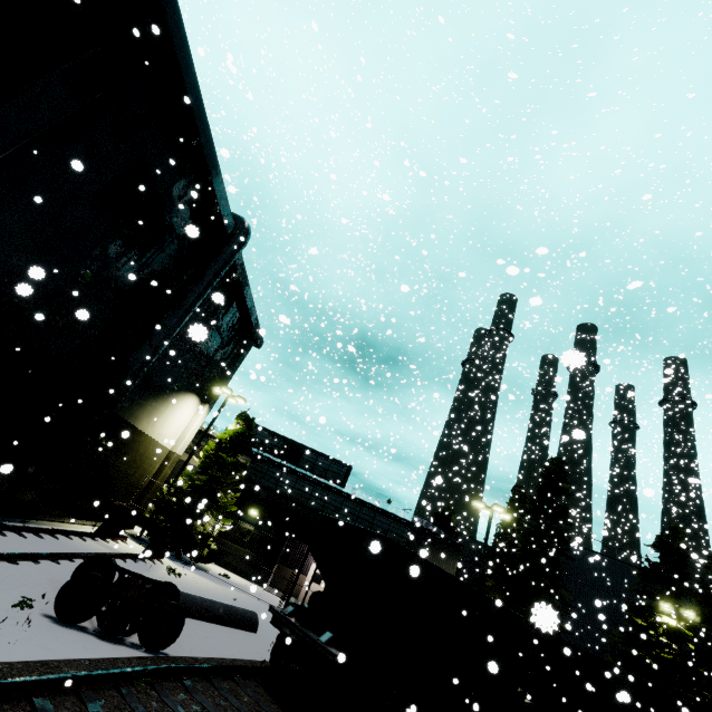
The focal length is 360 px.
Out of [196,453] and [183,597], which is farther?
[196,453]

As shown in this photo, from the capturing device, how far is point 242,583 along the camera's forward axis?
73.7ft

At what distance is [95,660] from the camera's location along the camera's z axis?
7.10 m

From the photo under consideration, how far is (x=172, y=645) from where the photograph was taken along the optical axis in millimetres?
9369

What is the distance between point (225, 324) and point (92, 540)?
46.4ft

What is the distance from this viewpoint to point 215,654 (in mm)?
10087

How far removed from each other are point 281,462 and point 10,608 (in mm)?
21223

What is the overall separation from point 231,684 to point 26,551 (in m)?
7.51

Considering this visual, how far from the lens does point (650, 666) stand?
25763mm

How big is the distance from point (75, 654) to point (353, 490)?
2814cm

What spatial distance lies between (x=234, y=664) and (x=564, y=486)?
33838 mm

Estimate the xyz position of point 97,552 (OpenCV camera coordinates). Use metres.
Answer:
(-9.43, 7.19, 13.00)

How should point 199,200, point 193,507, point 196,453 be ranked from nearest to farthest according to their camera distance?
point 199,200, point 193,507, point 196,453

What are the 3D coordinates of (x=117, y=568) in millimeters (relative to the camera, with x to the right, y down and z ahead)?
(-6949, 6202, 10384)

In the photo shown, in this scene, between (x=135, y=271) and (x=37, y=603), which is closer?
(x=37, y=603)

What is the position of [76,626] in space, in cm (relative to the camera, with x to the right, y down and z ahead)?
(-634, 614, 807)

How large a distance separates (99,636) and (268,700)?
165 inches

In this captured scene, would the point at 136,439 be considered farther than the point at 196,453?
No

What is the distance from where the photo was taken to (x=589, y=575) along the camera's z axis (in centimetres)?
3372

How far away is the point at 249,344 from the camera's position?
94.7 feet

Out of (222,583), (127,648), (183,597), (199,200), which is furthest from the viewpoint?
(222,583)

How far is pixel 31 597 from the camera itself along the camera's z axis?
8422mm

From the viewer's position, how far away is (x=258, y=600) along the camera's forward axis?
1949 centimetres
